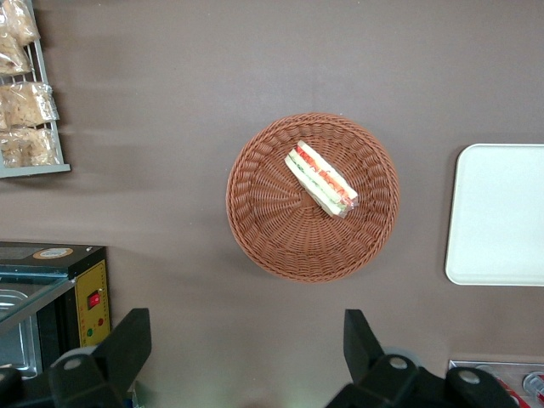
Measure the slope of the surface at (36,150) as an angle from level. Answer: 18°.
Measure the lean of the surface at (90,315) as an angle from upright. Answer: 1°.
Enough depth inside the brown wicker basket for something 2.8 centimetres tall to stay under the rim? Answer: Yes.
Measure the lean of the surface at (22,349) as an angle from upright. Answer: 86°.
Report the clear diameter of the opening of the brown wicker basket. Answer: 27.7 centimetres.
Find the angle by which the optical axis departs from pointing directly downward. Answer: 10°.
